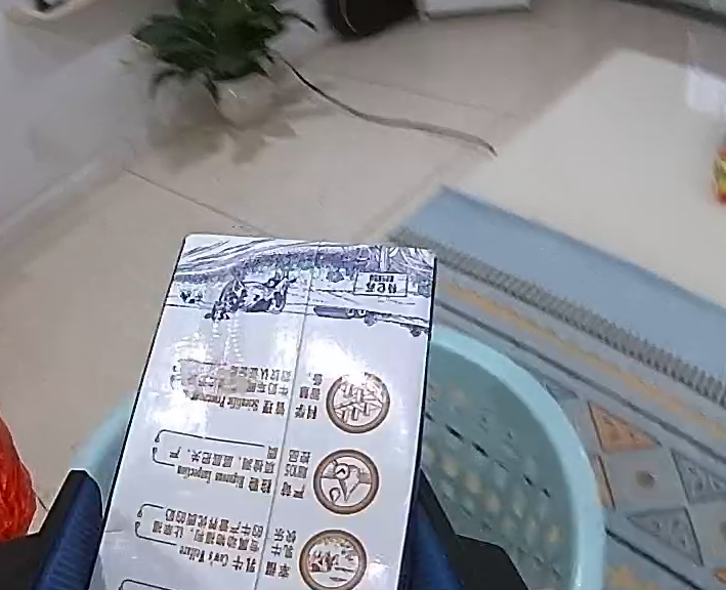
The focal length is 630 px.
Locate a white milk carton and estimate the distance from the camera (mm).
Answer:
[252, 572], 94 mm

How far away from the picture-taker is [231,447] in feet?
0.346

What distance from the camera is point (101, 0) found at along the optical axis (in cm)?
160.8

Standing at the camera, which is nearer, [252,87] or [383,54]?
[252,87]

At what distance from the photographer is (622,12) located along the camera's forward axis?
2348 mm

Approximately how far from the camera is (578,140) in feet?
3.001

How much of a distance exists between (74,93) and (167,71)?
288 millimetres

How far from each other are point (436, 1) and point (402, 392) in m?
2.543

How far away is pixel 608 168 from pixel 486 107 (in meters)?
1.053

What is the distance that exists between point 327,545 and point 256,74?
1.893 m

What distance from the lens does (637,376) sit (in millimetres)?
600

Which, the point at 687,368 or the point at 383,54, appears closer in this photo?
the point at 687,368

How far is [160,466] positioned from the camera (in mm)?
104

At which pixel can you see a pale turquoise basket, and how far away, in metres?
[518,490], 0.324 metres

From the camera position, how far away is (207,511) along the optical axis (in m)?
0.100

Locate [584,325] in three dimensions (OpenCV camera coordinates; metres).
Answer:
(0.242, 0.030, 0.658)

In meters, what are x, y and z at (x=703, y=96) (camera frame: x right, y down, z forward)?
(0.624, -0.356, 0.979)

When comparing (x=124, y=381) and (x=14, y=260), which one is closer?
(x=124, y=381)

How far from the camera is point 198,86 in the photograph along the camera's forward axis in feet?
6.404
